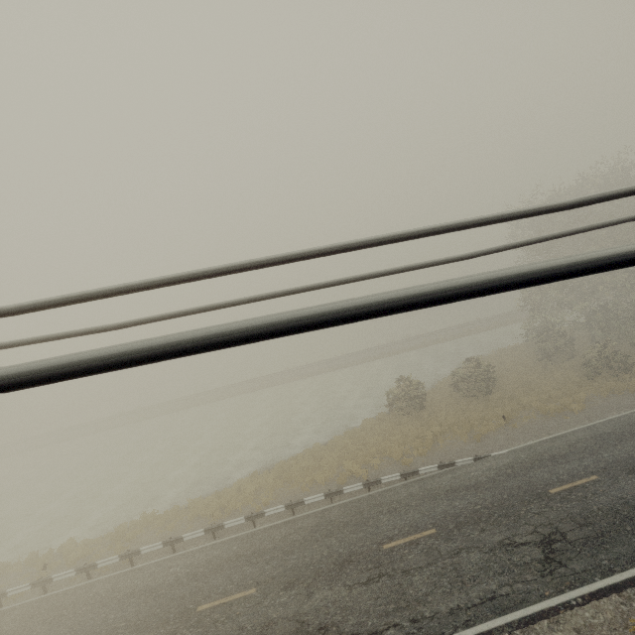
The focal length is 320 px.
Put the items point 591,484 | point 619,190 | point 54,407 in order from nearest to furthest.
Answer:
point 619,190
point 591,484
point 54,407

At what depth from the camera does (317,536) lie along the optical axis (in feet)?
46.3

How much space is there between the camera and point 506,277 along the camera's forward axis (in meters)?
1.03

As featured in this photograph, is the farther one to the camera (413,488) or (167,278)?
(413,488)

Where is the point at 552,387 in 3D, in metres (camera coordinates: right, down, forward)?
(16.96, 5.06, 22.95)

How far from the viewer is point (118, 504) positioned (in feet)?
75.7

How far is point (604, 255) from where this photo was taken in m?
1.05

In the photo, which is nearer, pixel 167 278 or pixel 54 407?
pixel 167 278

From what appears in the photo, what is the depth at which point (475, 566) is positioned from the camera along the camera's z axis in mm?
10992

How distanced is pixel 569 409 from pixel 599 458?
5.83m

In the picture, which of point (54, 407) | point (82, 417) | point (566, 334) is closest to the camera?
point (566, 334)

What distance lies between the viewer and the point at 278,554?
44.8ft

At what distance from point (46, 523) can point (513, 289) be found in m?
33.4

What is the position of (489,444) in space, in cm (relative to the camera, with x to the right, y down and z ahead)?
(988, 726, 1822)

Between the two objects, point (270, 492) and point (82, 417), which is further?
point (82, 417)

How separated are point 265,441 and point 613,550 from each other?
73.8 ft

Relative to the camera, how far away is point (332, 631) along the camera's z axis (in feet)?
33.0
